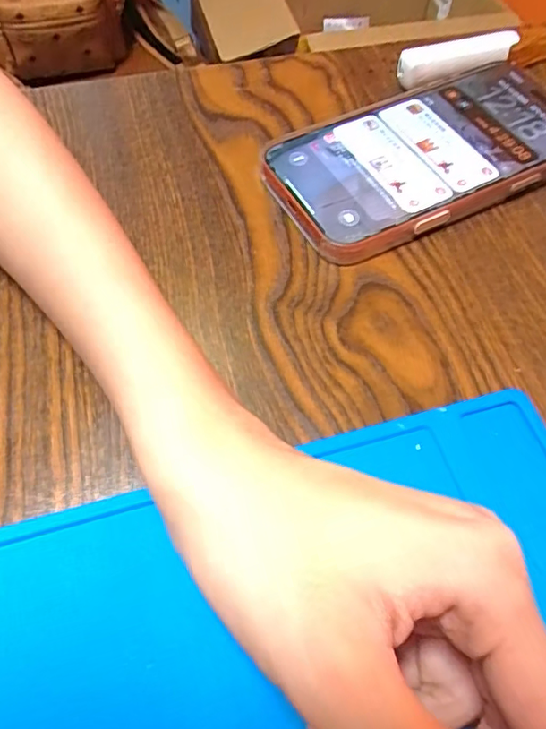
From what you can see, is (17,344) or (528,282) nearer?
(17,344)

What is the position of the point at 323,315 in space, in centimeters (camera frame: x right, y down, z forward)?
(2.2, -2.1, 24.0)

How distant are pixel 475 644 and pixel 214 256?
7.29 inches

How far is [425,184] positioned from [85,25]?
709 mm

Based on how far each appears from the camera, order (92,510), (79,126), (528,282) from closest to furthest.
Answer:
(92,510) < (528,282) < (79,126)

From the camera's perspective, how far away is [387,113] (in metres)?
0.295

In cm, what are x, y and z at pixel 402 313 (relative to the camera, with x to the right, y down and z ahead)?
(5.5, -2.2, 24.1)

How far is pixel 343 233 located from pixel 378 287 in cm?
2.8

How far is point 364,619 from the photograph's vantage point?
122mm

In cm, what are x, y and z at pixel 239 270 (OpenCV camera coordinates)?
(-1.5, -4.2, 25.1)

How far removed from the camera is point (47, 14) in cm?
73.8

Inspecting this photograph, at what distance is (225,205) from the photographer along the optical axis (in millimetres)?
274

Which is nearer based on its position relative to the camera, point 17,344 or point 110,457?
point 110,457

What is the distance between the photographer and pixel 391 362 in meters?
0.229

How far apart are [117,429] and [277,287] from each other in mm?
90

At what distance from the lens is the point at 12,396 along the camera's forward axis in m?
0.217

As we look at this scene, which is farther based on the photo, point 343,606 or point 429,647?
point 429,647

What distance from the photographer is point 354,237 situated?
0.249 meters

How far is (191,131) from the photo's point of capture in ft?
0.988

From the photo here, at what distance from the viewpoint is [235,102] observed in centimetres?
31.7

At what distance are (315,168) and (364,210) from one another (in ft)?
0.114

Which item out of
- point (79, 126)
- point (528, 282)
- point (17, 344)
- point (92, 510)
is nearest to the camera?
point (92, 510)

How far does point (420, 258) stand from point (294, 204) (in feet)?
0.210
